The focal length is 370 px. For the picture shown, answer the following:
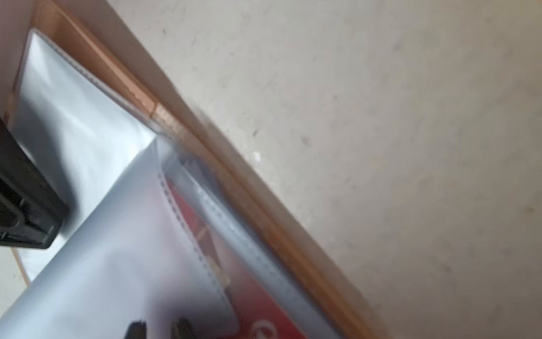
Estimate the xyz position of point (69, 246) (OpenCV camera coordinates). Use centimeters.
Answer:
(-6.3, 2.4, 10.5)

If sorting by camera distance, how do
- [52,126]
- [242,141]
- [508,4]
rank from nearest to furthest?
[508,4] < [242,141] < [52,126]

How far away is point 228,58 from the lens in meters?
0.093

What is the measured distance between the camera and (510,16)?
76 millimetres

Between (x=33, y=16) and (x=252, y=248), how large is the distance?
115 mm

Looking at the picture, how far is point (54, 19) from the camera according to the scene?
112 mm

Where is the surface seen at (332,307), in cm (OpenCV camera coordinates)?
(1.2, 2.9, 9.5)

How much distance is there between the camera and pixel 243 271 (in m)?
0.091

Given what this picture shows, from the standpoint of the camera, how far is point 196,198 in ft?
0.295

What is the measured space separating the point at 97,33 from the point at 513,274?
4.58 inches

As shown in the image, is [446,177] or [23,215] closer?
[446,177]

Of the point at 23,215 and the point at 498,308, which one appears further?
the point at 23,215

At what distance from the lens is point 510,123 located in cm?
7.9

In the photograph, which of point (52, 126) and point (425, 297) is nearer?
point (425, 297)

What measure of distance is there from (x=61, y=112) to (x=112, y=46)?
0.030 m

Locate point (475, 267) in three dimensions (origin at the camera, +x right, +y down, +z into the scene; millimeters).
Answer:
(36, 16, 85)

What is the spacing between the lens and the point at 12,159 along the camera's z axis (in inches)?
4.04

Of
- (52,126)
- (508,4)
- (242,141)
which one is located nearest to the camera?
(508,4)

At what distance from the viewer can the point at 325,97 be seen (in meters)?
0.088

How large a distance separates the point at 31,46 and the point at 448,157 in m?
0.131

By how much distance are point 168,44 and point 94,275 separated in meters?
0.067

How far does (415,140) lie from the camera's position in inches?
3.29

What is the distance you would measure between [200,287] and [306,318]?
0.082ft
